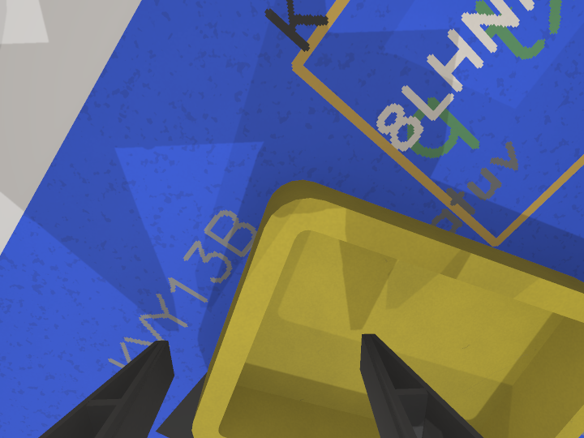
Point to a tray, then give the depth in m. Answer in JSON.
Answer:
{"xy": [408, 307], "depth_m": 0.105}

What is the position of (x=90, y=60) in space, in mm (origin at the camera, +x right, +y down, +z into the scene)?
(-54, -42, 80)

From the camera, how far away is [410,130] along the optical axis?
0.089 metres

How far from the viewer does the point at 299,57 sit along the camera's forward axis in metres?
0.081

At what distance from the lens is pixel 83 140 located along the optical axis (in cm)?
8.6

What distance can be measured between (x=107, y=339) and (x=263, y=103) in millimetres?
98

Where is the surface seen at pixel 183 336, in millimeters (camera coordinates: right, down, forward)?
(-39, 43, 108)

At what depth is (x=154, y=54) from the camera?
0.080 m

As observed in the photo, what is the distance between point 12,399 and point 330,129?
154mm

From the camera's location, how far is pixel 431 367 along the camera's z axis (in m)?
0.114

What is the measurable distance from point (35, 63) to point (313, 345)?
0.392 feet

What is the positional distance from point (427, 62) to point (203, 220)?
0.264ft

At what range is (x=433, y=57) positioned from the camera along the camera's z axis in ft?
0.272

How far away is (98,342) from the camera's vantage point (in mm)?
107

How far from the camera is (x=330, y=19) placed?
0.259 ft

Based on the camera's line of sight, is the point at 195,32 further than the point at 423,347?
No
